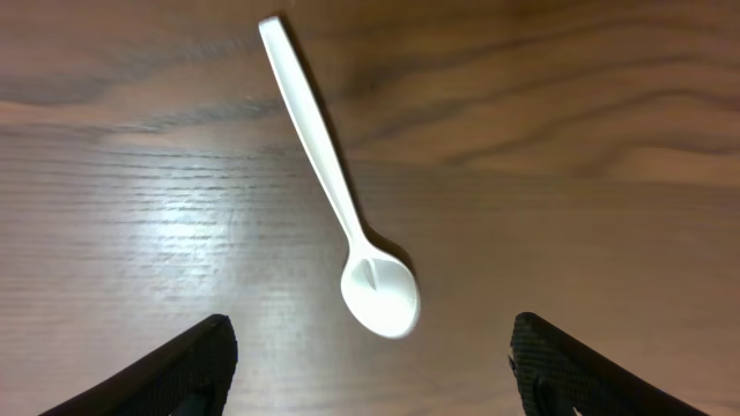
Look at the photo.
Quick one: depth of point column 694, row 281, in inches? About 8.5 in
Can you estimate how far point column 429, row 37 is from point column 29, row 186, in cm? About 17.6 cm
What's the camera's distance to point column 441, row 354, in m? About 0.222 m
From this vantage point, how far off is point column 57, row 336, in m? About 0.191 m
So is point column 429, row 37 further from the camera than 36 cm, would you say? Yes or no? No
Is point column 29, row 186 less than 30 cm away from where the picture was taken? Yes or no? Yes
